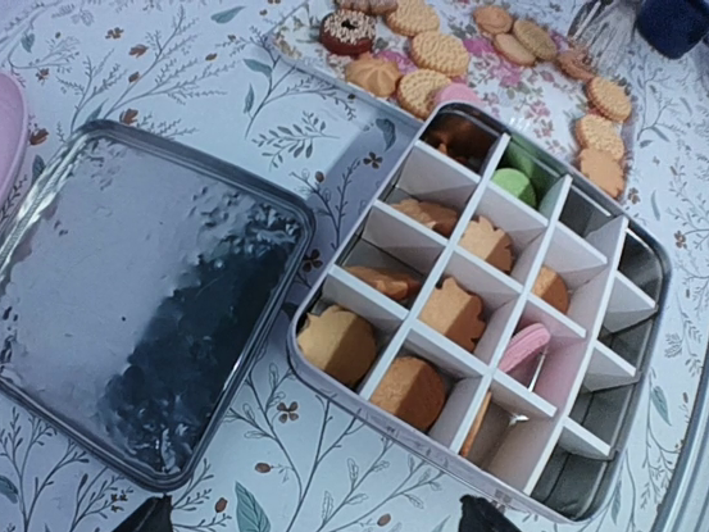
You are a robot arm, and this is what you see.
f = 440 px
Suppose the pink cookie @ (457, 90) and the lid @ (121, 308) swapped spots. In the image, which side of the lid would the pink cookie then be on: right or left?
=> Left.
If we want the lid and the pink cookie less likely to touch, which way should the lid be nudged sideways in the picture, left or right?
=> Left.
